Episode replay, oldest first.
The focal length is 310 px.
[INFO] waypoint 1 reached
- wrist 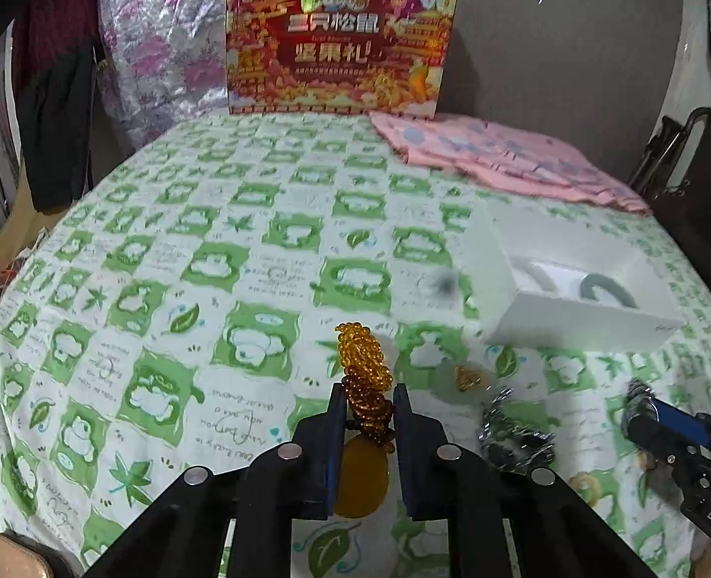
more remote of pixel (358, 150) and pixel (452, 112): pixel (452, 112)
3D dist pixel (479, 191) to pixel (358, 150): 152 millimetres
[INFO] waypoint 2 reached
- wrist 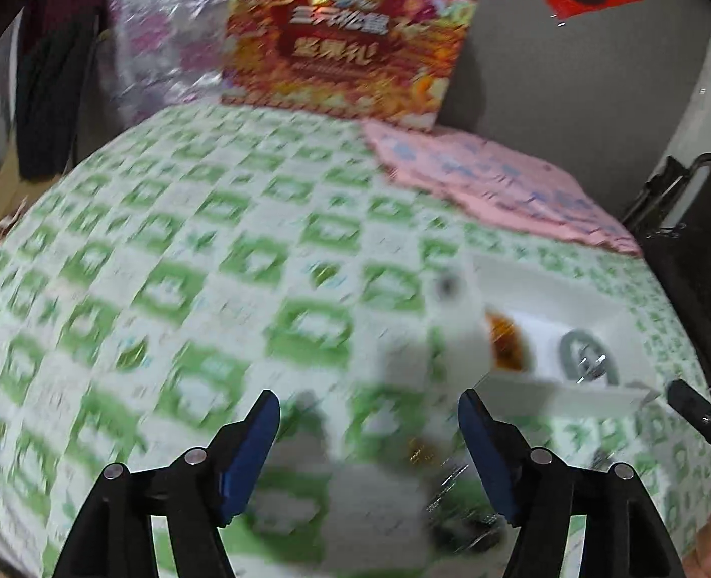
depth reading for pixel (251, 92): 452 millimetres
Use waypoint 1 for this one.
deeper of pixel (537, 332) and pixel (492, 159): pixel (492, 159)
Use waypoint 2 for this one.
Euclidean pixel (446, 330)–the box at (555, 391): 76 millimetres
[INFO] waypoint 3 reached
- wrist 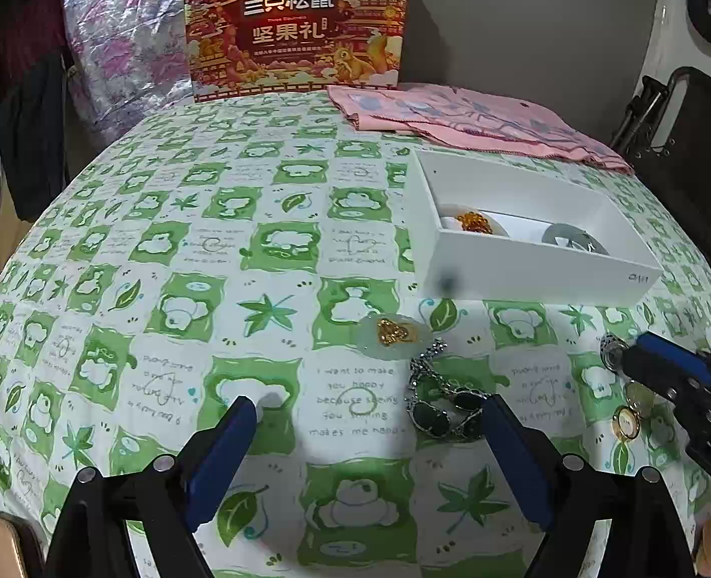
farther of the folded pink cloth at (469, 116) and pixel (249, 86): pixel (249, 86)
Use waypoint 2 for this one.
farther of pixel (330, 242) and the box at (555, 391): pixel (330, 242)
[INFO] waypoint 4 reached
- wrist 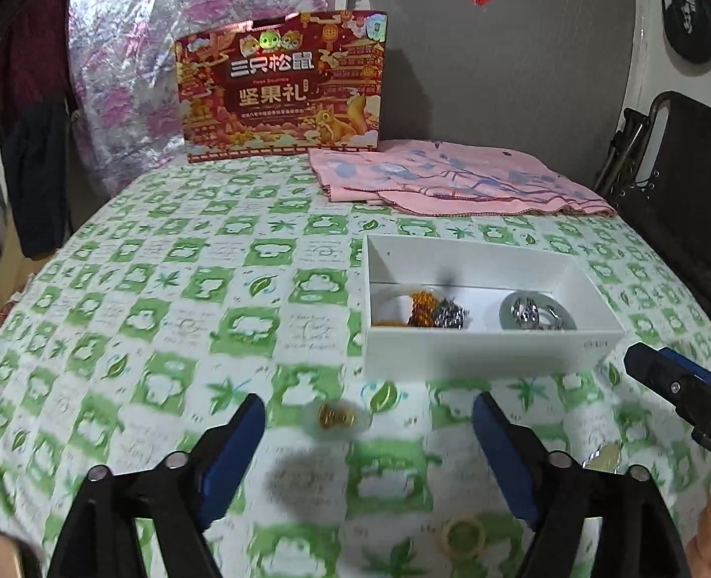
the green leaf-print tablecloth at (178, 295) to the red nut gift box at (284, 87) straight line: 427 millimetres
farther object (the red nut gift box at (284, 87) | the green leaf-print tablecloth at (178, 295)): the red nut gift box
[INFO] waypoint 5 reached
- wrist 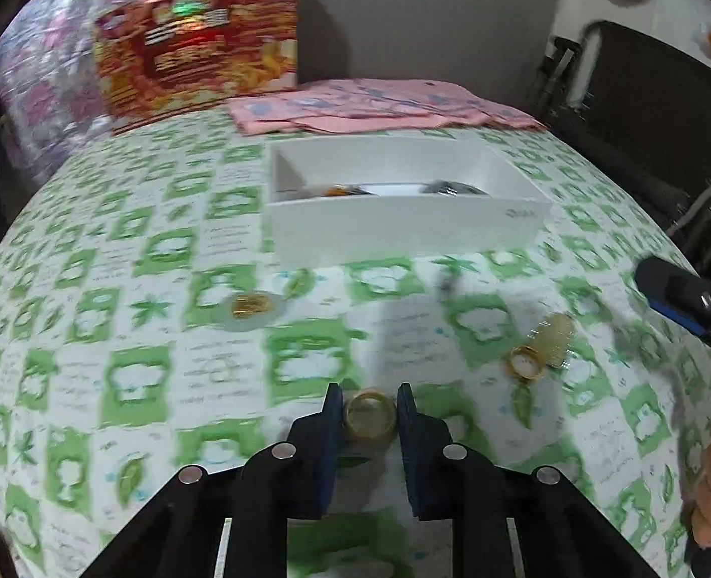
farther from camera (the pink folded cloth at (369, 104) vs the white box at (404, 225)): the pink folded cloth
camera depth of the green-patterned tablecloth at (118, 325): 140 millimetres
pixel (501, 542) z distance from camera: 39 millimetres
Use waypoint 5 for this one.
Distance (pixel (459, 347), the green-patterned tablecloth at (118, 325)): 191 millimetres
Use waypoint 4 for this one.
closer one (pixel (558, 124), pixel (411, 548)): pixel (411, 548)
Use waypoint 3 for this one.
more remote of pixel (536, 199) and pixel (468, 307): pixel (536, 199)
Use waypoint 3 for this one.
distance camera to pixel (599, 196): 198 millimetres
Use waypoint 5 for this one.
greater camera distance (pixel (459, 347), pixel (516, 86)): pixel (516, 86)
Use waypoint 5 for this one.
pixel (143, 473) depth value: 92 millimetres
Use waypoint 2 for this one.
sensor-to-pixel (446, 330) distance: 182 millimetres
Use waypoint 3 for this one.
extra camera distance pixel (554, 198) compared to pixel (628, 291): 53 millimetres
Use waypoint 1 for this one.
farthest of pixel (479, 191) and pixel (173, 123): pixel (173, 123)
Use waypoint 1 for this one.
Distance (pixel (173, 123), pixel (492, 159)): 735 millimetres
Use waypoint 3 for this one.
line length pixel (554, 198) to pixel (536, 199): 18 millimetres
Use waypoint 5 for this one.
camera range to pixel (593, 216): 265 millimetres
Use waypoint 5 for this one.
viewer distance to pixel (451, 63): 630 millimetres
